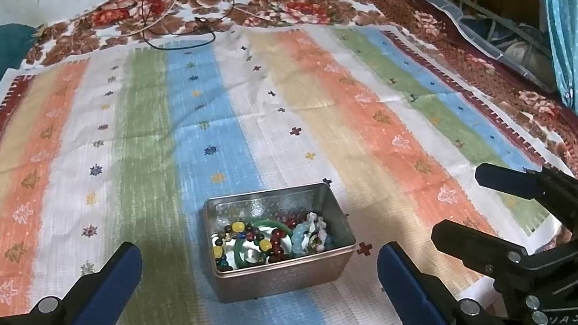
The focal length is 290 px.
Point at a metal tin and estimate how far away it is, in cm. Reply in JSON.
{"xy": [271, 279], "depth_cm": 26.4}
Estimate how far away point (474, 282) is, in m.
0.283
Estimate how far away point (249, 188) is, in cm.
40.0
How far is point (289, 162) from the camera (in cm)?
43.7
